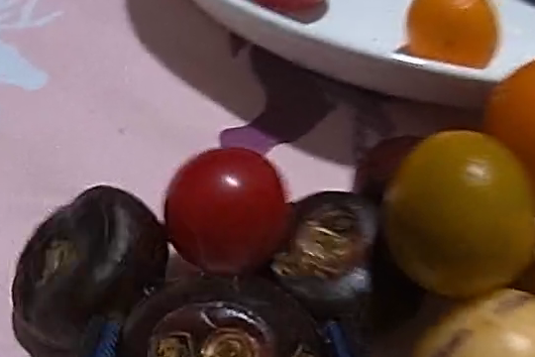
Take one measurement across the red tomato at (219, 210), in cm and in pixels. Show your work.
Real span ≈ 2.9 cm
Opposite edges: (164, 210), (288, 210)
Span in pixels = 288 - 164 = 124 px
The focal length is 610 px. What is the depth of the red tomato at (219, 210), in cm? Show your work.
Distance = focal length · real span / span in pixels = 610 · 2.9 / 124 = 14.3 cm
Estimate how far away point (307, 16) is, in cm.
24.0
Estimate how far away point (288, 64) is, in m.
0.224
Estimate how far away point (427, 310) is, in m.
0.148
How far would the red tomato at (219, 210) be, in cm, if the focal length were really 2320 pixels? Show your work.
Distance = focal length · real span / span in pixels = 2320 · 2.9 / 124 = 54.3 cm
